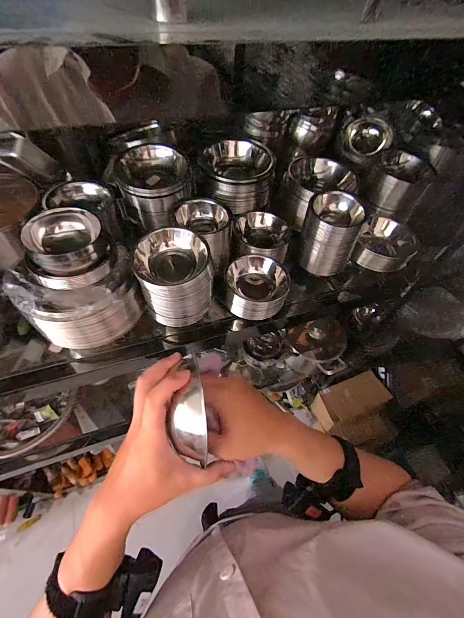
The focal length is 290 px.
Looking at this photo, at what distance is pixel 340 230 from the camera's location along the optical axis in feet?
2.021

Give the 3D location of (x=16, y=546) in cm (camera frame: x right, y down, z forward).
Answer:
(-93.2, 103.3, 118.3)

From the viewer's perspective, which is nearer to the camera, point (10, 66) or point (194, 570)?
point (194, 570)

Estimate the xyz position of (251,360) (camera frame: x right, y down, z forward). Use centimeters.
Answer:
(6.8, 18.5, 99.5)

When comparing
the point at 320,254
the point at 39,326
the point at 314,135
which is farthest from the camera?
the point at 314,135

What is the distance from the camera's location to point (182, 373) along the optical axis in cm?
28.5

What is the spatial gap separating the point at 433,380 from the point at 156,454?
4.314 feet

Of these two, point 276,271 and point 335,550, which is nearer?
point 335,550

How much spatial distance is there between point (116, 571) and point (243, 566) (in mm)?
132

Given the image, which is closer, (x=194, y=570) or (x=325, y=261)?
(x=194, y=570)

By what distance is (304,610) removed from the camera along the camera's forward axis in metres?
0.201

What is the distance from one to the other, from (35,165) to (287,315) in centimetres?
80.7

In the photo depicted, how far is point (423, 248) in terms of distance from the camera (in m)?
1.029

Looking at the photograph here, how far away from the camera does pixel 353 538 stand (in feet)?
0.850

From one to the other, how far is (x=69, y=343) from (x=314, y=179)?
695 millimetres

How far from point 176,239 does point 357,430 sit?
4.259ft

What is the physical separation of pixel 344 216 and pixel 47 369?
3.366ft

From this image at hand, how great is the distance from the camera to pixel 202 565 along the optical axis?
12.36 inches

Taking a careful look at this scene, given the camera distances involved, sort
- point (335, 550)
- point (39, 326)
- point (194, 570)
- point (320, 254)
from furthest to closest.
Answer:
point (320, 254) > point (39, 326) > point (194, 570) > point (335, 550)

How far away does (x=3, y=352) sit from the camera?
0.892 meters

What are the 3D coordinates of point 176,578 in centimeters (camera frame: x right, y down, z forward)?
(-6.5, 31.9, 32.1)

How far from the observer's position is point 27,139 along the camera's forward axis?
60.2cm

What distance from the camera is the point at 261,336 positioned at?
1.028 meters
